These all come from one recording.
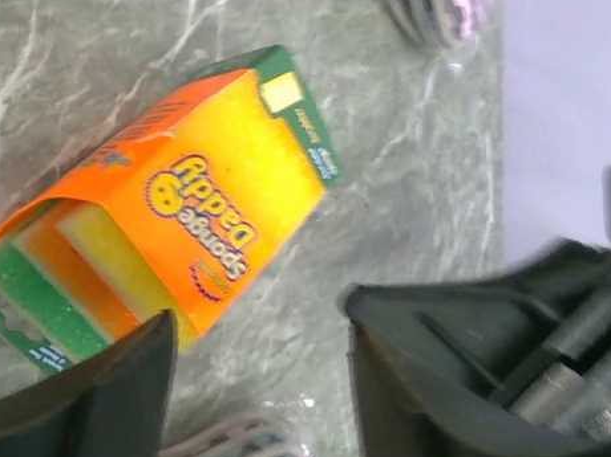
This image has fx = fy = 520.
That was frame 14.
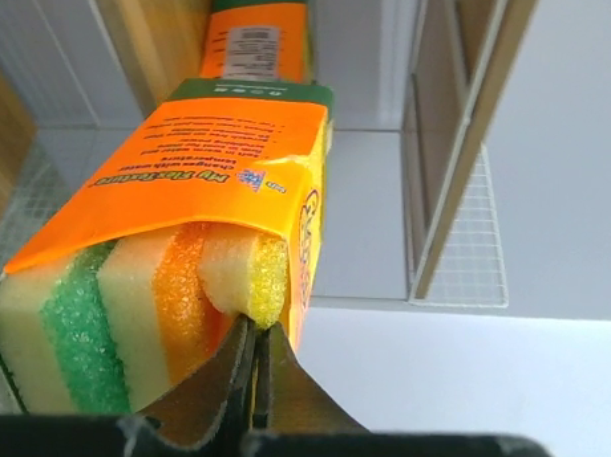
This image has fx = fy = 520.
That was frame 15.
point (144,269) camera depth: 0.126 m
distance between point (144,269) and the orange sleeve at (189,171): 0.038 m
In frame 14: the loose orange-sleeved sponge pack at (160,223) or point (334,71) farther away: point (334,71)
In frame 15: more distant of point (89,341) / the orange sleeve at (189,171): the orange sleeve at (189,171)
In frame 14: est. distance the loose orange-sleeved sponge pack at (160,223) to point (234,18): 0.157 m
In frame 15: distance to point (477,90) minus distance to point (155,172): 0.099 m
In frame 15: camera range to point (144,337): 0.133 m
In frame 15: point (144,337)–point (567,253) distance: 0.688 m
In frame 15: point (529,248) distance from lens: 0.694 m
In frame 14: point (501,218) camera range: 0.607 m
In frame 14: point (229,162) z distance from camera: 0.216 m
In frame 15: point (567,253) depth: 0.700 m
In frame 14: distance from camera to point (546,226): 0.603 m
